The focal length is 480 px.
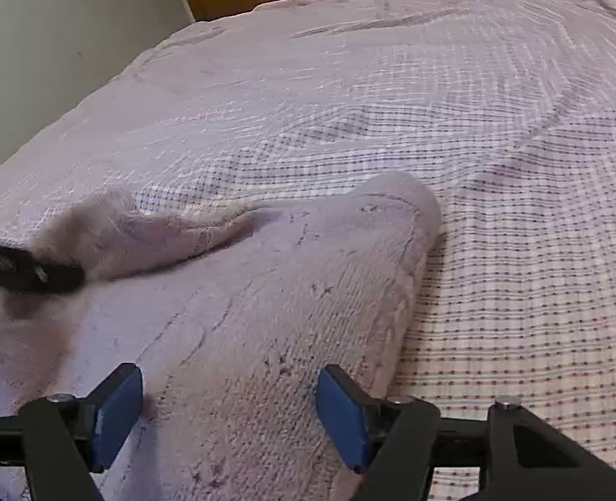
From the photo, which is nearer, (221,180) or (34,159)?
(221,180)

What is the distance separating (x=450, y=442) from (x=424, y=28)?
77.1cm

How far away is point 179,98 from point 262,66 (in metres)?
0.15

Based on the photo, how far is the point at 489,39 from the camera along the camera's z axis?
1.985ft

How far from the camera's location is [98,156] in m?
0.65

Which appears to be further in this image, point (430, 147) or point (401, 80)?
point (401, 80)

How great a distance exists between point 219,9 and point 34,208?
3.07 meters

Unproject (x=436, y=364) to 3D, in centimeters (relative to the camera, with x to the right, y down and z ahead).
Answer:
(6.6, 5.7, 23.9)

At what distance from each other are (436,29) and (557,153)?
0.46m

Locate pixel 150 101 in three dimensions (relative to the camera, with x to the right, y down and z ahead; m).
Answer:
(-0.281, -0.275, 0.831)

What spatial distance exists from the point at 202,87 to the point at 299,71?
0.623 ft

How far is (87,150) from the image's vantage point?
2.301 feet

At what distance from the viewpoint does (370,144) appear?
44.4cm

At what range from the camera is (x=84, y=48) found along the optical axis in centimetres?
228.5

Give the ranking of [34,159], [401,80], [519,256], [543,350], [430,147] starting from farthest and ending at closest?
[34,159] > [401,80] > [430,147] > [519,256] > [543,350]

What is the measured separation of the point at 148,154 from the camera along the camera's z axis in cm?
58.9

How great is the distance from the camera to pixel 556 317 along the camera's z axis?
0.770 ft

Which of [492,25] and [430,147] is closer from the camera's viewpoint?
[430,147]

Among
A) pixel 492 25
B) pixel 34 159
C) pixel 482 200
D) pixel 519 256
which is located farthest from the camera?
pixel 34 159

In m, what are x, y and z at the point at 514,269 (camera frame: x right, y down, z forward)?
(0.123, 0.011, 0.272)

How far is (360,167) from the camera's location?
1.365ft

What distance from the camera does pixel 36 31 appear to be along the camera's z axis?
6.469 ft

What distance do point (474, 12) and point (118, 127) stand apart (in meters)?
0.65
